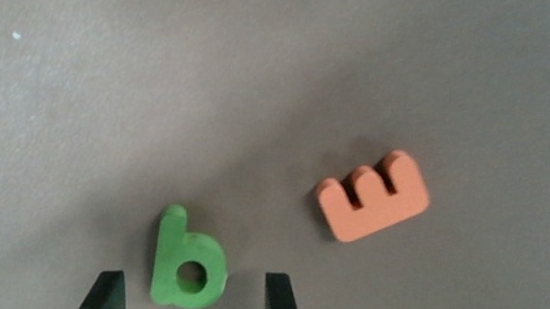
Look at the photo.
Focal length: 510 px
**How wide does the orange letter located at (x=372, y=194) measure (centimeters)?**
About 2.1cm, judging by the image.

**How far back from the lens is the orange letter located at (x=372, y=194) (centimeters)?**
It's 15.9cm away.

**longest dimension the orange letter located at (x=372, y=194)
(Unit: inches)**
I'd say 1.3in.

